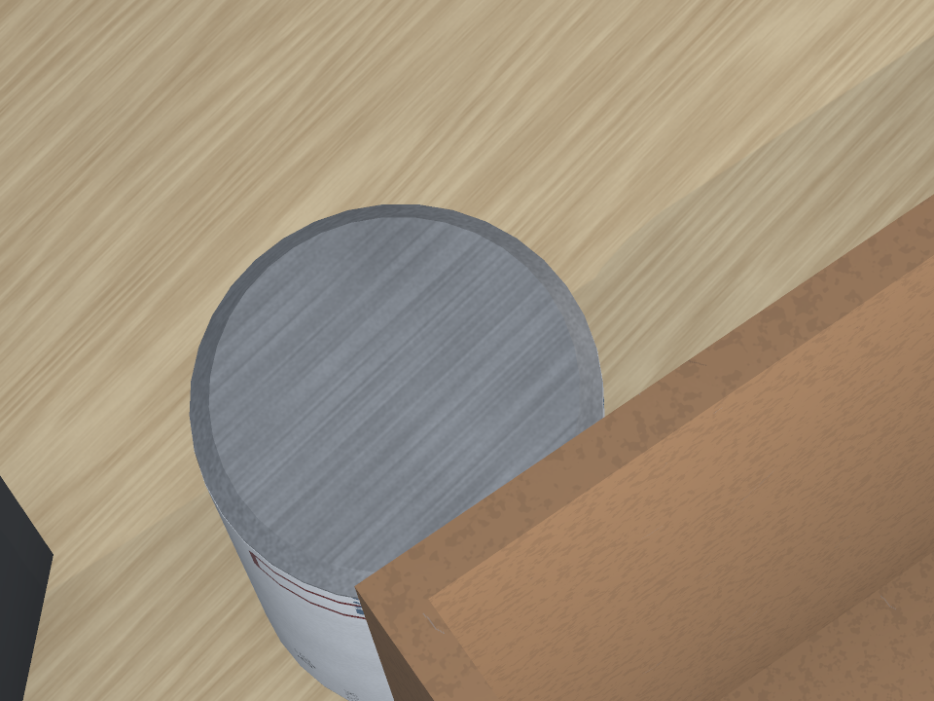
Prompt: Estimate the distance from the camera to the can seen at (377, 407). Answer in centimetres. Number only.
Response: 59.7

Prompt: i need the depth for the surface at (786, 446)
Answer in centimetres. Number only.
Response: 52.9

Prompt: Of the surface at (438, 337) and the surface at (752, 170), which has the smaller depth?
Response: surface at (438, 337)

